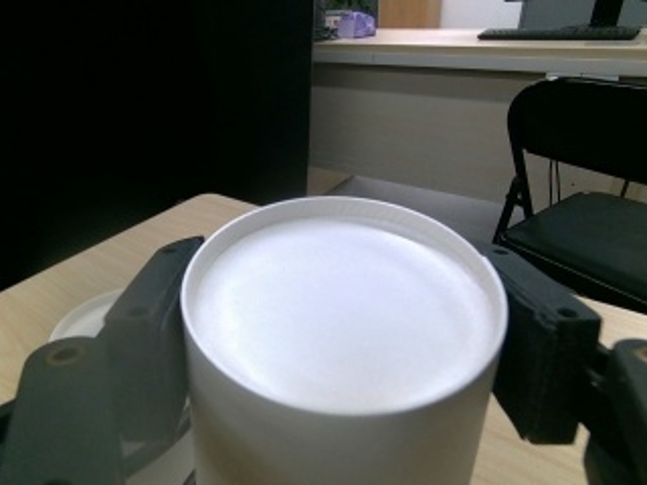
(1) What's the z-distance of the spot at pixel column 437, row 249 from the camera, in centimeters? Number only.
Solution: 9.7
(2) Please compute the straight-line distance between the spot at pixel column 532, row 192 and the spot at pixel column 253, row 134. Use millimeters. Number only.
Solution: 895
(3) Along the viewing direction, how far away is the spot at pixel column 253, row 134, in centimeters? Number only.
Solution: 136.3
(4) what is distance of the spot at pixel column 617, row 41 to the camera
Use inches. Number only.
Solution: 52.0
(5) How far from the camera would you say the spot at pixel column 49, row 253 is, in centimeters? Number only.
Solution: 103.3
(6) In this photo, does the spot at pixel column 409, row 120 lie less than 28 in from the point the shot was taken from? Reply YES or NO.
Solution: NO
